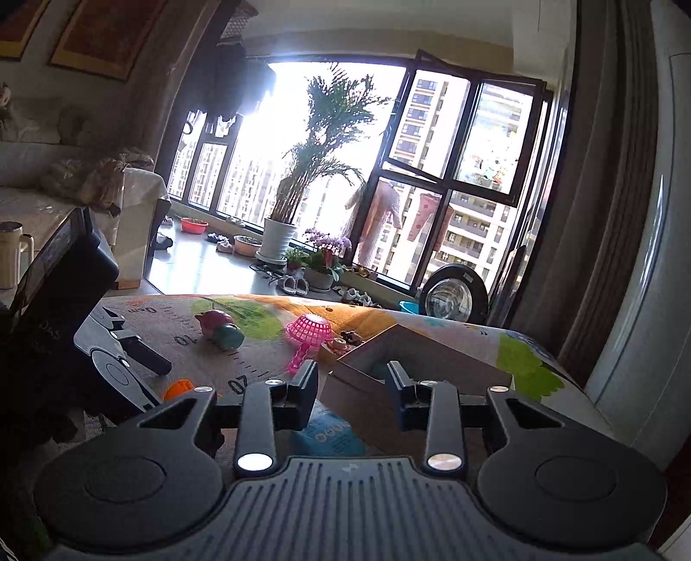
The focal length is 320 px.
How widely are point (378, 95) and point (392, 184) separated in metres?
0.84

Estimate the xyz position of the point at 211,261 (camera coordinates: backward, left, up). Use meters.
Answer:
(-2.428, 1.145, 0.258)

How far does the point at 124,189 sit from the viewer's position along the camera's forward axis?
1.17 m

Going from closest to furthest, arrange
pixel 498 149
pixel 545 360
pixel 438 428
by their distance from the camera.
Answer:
pixel 438 428, pixel 545 360, pixel 498 149

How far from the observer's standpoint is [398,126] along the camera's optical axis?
8.149 ft

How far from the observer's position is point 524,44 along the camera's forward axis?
157.7 cm

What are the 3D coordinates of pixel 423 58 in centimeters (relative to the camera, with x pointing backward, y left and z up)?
(-215.2, -60.2, 199.8)

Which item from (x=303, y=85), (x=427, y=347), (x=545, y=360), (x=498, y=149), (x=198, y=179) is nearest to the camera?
(x=427, y=347)

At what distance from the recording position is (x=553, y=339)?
79.4cm

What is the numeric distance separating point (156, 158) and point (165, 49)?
742 millimetres

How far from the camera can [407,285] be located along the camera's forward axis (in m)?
2.70

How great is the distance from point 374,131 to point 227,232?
1.83m

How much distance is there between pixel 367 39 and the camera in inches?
90.75

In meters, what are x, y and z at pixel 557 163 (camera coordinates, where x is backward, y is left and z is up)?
(-0.760, -0.608, 0.387)

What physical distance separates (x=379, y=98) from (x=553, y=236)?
229.7 cm

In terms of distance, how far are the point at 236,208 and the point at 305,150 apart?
112.4cm

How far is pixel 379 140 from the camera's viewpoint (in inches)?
102.74

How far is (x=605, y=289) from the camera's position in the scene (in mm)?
647

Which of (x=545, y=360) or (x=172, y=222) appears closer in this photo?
(x=545, y=360)

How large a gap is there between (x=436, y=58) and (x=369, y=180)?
1277mm

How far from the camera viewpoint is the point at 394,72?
7.775ft

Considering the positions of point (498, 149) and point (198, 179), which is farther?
point (198, 179)

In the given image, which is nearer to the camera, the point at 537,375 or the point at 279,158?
the point at 537,375
